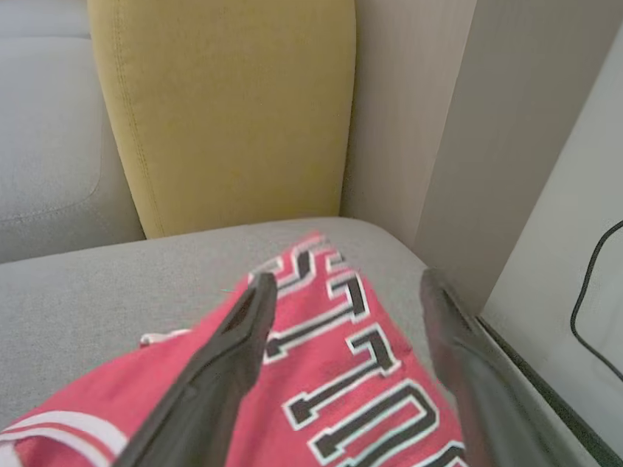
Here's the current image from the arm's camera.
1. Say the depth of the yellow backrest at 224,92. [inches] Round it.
17
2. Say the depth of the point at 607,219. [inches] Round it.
18
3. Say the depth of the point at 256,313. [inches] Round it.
4
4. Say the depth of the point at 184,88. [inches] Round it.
16
